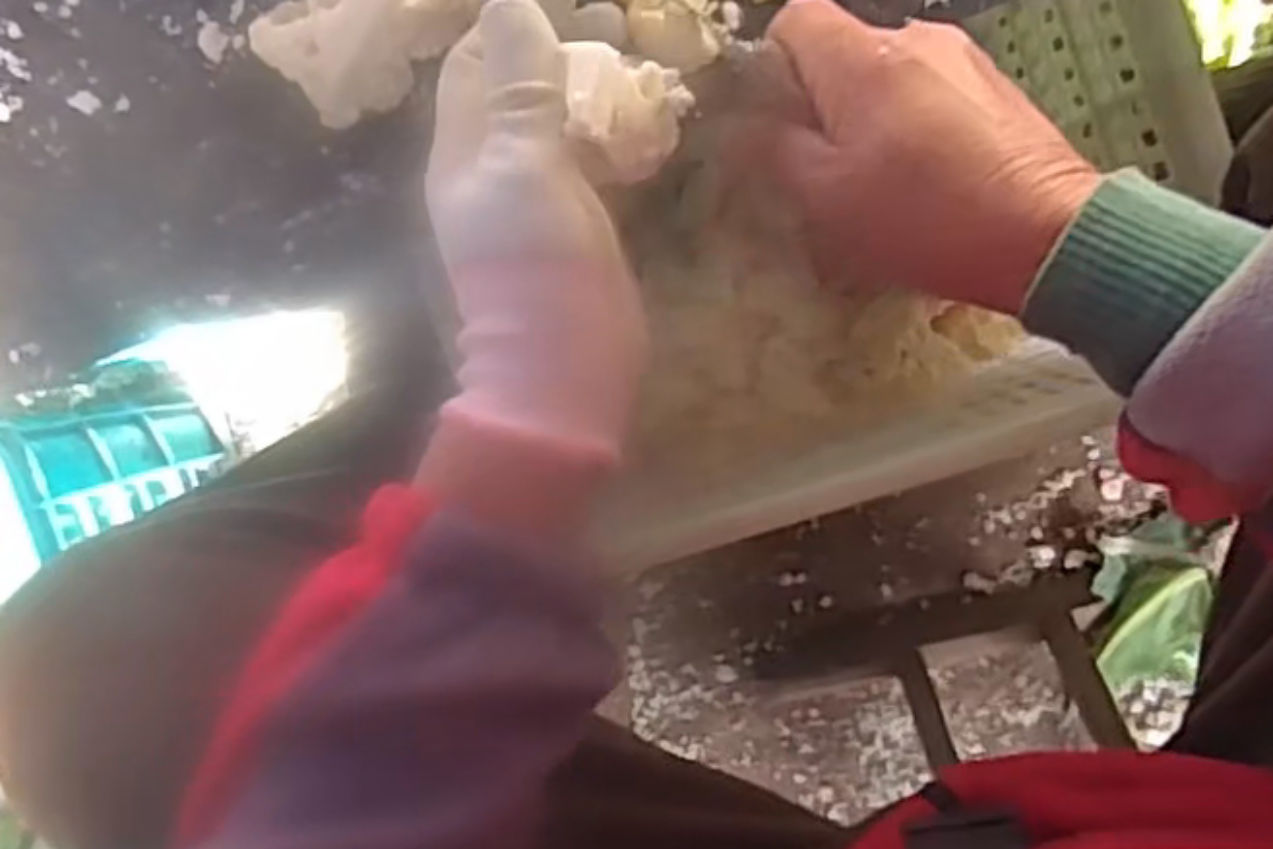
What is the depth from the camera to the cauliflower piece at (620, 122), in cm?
34.1
